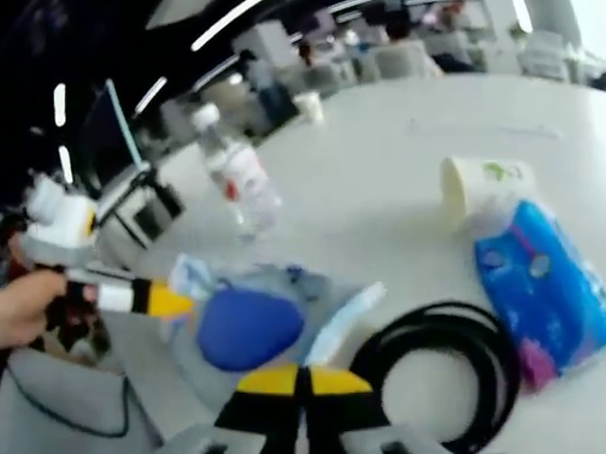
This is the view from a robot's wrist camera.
1. How much distance separates the camera from the point at (281, 313)? I need it in cm. Leave out the unit.
17
2. How much distance separates the camera from the point at (272, 77)? I need it in cm. Leave out the unit.
303
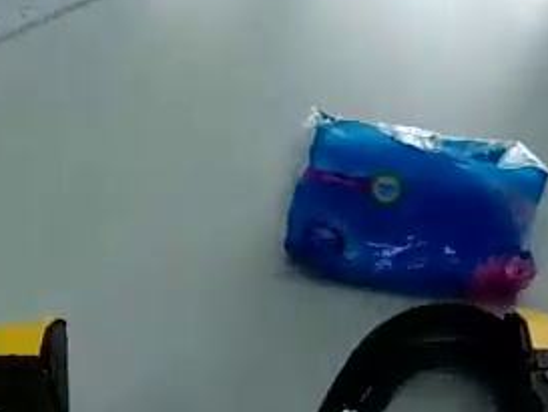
3. How much distance separates the camera from the point at (199, 43)? I need it in cm. Leave out the unit.
30
4. How much distance separates the camera from the point at (478, 31)? I need it in cm. Leave out the unit.
36
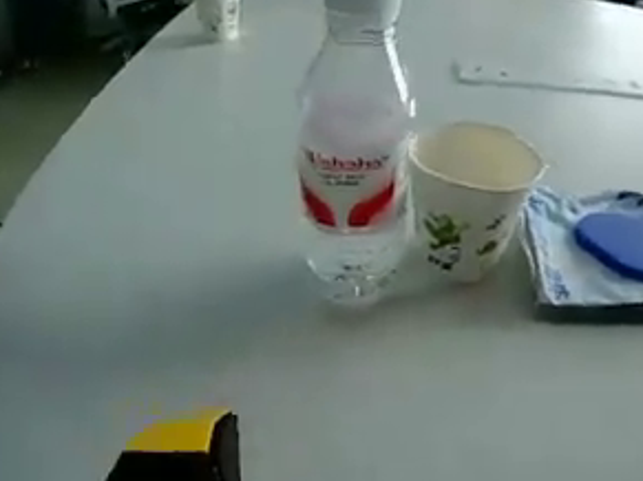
5. How much distance separates the camera from the point at (272, 314)? I need it in cm. Leave out the unit.
27
6. How much distance separates the camera from the point at (283, 9)? I need it in cm. Leave out the unit.
73
